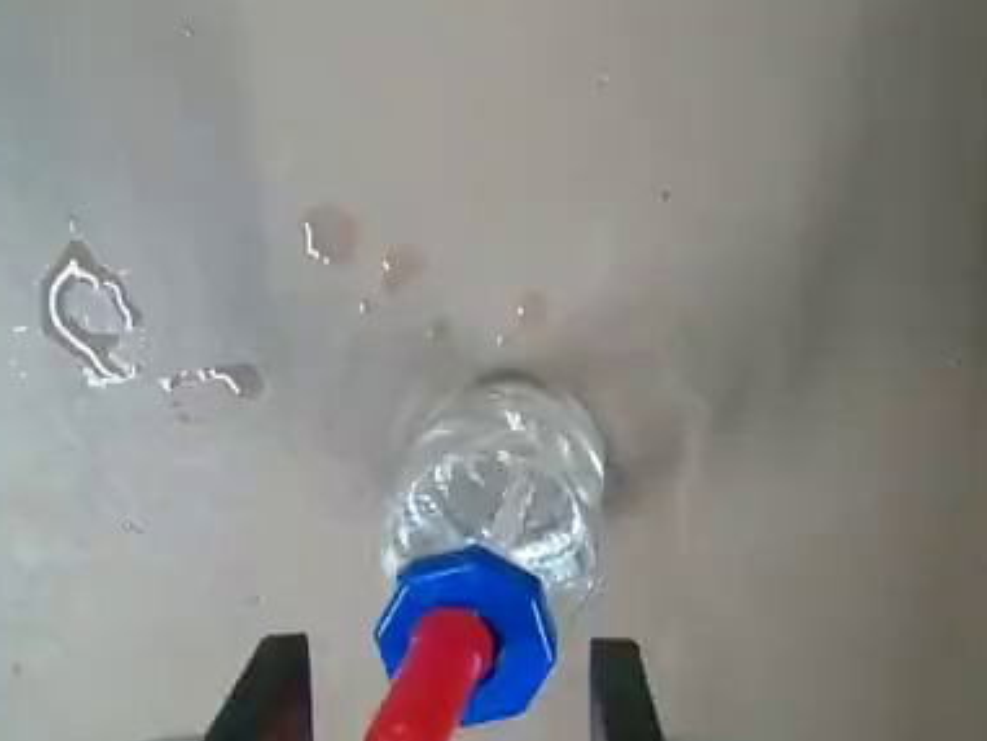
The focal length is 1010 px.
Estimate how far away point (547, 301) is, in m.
0.290
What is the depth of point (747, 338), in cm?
28.6
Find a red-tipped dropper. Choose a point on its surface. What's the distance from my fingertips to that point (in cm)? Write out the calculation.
Where the fingertips would meet: at (453, 682), depth ≈ 15.6 cm
Red-tipped dropper: at (444, 664), depth ≈ 17.8 cm
Ahead = object depth − fingertip depth = 17.8 − 15.6 = 2.2 cm
Right of the fingertips ≈ -0.3 cm
Down from the fingertips ≈ 0.5 cm
Straight-line distance = √(ahead² + right² + down²) = √(2.2² + (-0.3)² + 0.5²) = 2.3 cm
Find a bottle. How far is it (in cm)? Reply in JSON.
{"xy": [496, 501], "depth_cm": 22.8}
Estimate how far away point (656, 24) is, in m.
0.271
